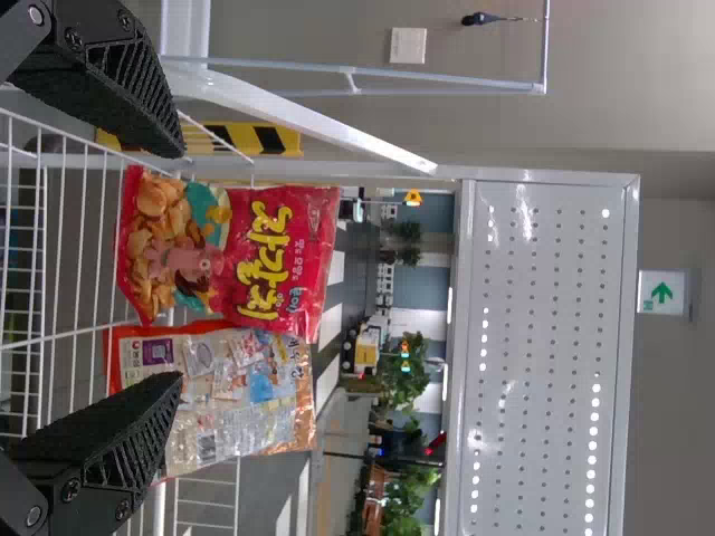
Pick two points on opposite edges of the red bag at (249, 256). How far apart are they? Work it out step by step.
True size ~ 21.3 cm
Edge pixels: (120, 243), (329, 265)
Size in pixels = sqrt((329 - 120)**2 + (265 - 243)**2) = 210 px
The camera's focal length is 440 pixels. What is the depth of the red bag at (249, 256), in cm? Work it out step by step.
Distance = focal length * true size / size in pixels = 440 * 21.3 / 210 = 44.6 cm
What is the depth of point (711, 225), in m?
2.13
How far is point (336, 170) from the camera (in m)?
0.51
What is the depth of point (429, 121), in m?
1.49
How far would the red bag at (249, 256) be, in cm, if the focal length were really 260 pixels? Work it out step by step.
Distance = focal length * true size / size in pixels = 260 * 21.3 / 210 = 26.4 cm
